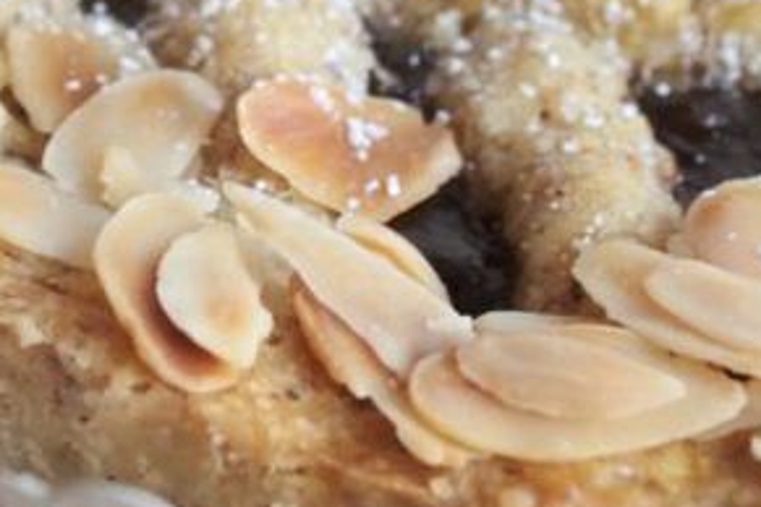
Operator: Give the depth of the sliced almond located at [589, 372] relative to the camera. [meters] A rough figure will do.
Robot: Roughly 0.27 meters
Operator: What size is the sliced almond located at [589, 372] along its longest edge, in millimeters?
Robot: Roughly 21 millimeters
